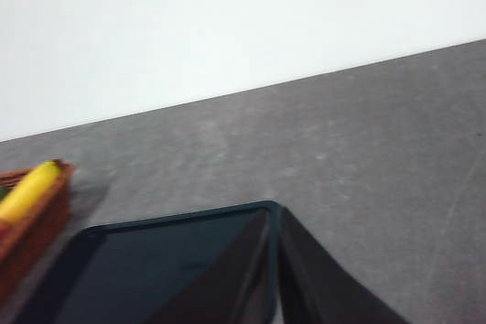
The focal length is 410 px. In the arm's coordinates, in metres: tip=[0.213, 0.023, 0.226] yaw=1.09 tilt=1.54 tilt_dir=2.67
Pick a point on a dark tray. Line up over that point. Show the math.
Dark tray: at (145, 271)
Where the gripper would land: below the image
Gap right in the image ≈ -0.194 m
Gap up in the image ≈ 0.228 m
Image right, in the arm's axes = (cos(yaw), sin(yaw)) = (cos(1.09), sin(1.09)) = (0.462, 0.887)
Image up, in the arm's axes = (-sin(yaw), cos(yaw)) = (-0.887, 0.462)
Move = gap right · image right + gap up · image up = -0.194 · (0.462, 0.887) + 0.228 · (-0.887, 0.462) = (-0.292, -0.067) m
New position = tip + move = (0.213, 0.023) + (-0.292, -0.067) = (-0.079, -0.044) m
Length of the move = √((-0.292)² + (-0.067)²) = 0.300 m
Lined up already (within 0.02 m)? 0.300 ≥ 0.02, so no
